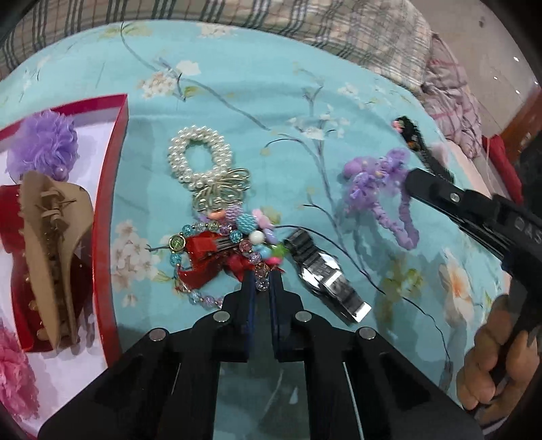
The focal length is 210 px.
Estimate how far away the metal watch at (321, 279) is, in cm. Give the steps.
Physical size ≈ 2.7 cm
Edge pixels: (308, 289), (340, 266)
Apparent size = √((340 − 308)² + (289 − 266)²) = 39 px
Depth = focal length × physical size / apparent size = 210 × 2.7 / 39 = 14.5 cm
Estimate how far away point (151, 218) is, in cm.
13.2
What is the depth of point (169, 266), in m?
0.123
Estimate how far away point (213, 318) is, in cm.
7.7
